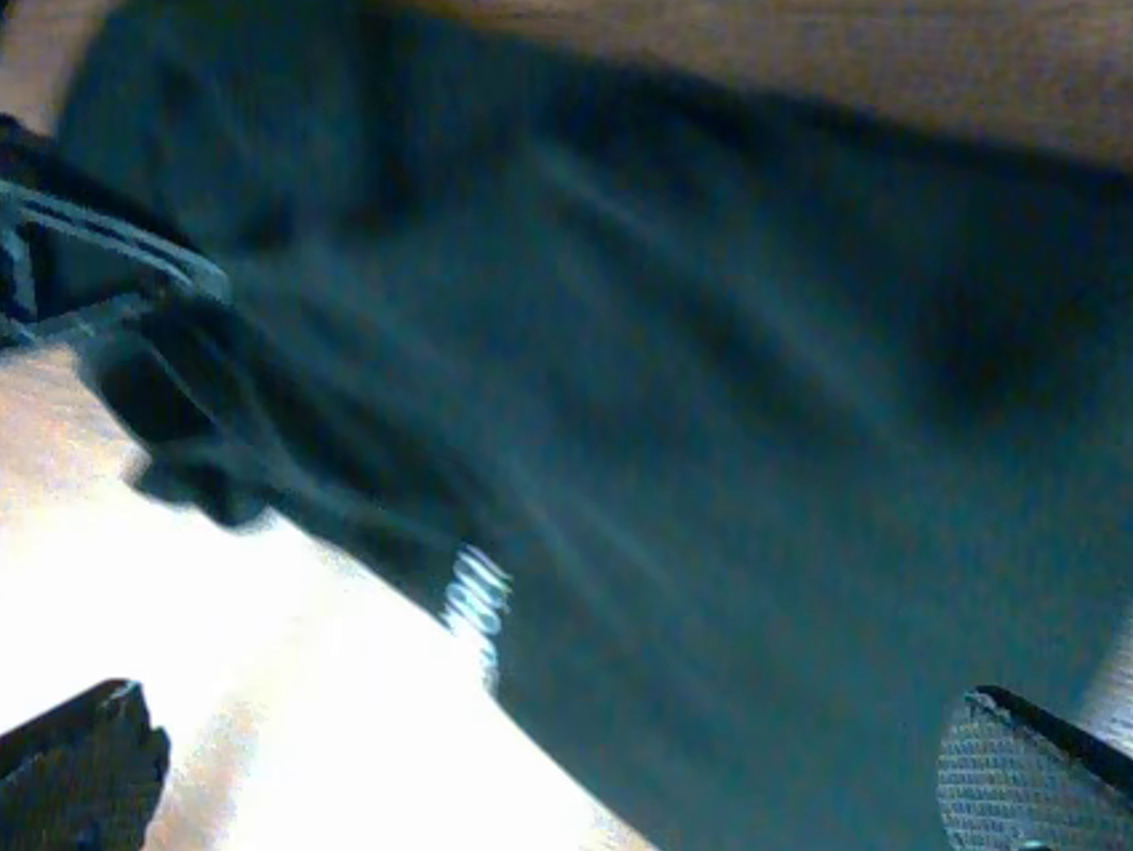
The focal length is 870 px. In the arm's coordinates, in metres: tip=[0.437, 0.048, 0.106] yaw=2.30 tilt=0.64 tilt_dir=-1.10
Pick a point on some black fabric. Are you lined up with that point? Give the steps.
Black fabric: at (755, 356)
Spot straight below the gripper: (856, 465)
Error right in the picture ≈ -0.024 m
Error up in the picture ≈ 0.020 m
Picture right, in the arm's axes = (cos(yaw), sin(yaw)) = (cos(2.30), sin(2.30)) = (-0.666, 0.746)
Picture up, in the arm's axes = (-sin(yaw), cos(yaw)) = (-0.746, -0.666)
Move = error right · picture right + error up · picture up = -0.024 · (-0.666, 0.746) + 0.020 · (-0.746, -0.666) = (0.001, -0.031) m
New position = tip + move = (0.437, 0.048) + (0.001, -0.031) = (0.438, 0.017) m
Distance to move = √(0.001² + (-0.031)²) = 0.031 m
Lined up (within 0.02 m)? 0.031 ≥ 0.02, so no
